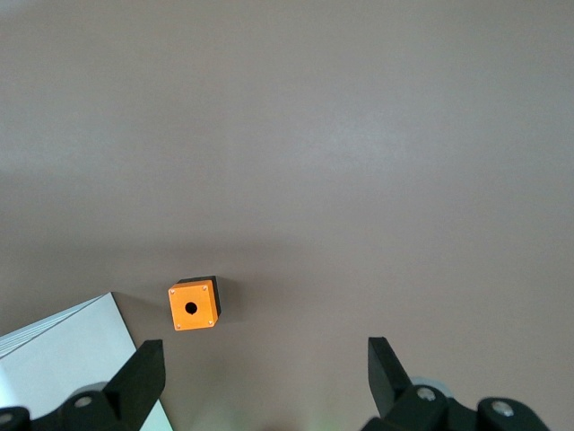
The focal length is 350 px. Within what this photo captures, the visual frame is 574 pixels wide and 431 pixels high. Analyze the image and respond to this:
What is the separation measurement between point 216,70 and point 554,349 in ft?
2.724

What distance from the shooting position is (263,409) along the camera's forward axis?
2.285ft

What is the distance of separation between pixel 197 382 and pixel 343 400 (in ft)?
0.969

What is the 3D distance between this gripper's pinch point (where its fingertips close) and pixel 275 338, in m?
0.546

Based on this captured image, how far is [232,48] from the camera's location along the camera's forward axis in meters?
0.623

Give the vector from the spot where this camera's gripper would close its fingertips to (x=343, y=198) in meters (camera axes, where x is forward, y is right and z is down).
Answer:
(0.482, 0.113, -0.093)

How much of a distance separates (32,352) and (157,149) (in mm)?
373

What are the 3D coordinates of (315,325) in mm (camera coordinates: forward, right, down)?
(674, 51, 211)

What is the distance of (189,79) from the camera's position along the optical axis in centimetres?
63.2

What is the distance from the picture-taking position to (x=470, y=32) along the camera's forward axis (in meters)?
0.607

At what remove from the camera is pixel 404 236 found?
65.0 cm

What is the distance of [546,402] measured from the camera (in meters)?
0.676

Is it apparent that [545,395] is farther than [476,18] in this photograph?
Yes

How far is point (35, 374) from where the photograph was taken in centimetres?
44.2

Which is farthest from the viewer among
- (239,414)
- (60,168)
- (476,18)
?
(239,414)

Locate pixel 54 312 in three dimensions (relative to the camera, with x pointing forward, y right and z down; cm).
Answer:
(68.7, -47.0, 19.2)

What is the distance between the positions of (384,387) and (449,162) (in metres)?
0.594

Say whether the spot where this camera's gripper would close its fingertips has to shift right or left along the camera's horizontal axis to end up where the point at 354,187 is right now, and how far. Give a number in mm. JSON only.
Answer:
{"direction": "right", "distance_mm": 132}

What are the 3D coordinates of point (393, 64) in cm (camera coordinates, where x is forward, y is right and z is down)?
(61.8, 18.6, -27.3)

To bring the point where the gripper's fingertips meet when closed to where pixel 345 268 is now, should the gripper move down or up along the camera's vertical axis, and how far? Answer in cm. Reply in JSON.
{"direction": "down", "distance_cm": 3.9}

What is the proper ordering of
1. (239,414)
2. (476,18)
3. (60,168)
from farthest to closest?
(239,414), (60,168), (476,18)

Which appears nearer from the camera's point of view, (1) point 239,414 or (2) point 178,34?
(2) point 178,34

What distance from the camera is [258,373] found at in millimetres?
688

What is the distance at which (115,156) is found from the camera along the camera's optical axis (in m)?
0.651

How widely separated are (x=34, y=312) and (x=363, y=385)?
26.44 inches

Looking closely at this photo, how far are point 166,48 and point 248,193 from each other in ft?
0.994
